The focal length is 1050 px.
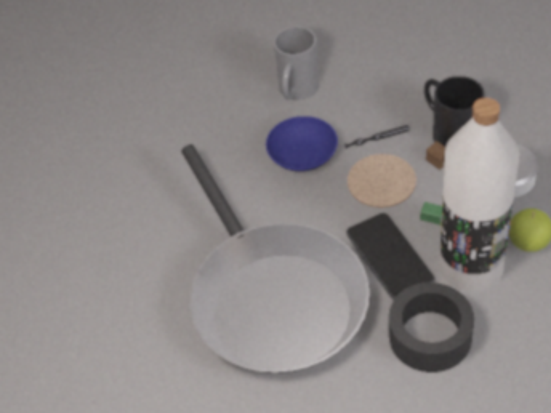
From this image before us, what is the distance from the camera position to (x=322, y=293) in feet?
4.731

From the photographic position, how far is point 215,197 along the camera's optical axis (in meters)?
1.499

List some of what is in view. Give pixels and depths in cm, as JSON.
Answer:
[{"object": "coaster", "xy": [382, 181], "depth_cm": 155.9}, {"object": "pan", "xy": [274, 290], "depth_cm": 145.2}, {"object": "phone", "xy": [388, 253], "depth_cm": 146.9}, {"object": "mug", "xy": [455, 98], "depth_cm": 159.2}]

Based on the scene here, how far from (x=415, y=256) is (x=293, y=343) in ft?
0.704

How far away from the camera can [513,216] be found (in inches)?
57.02

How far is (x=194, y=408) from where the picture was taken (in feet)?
4.433

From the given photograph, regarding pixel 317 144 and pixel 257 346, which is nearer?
pixel 257 346

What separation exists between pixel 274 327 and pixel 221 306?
3.24 inches

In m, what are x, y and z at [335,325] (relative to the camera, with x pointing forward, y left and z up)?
(1.407, -0.081, -0.160)

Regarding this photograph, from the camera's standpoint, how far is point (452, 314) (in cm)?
138.6

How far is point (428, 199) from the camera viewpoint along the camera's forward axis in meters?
1.535

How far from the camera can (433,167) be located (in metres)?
1.573

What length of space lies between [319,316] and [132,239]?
31.1 centimetres

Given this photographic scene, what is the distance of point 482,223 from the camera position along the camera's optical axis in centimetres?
131.0

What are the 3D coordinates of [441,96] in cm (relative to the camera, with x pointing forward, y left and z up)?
(157.7, -24.8, 16.3)

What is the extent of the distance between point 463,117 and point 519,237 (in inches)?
8.10
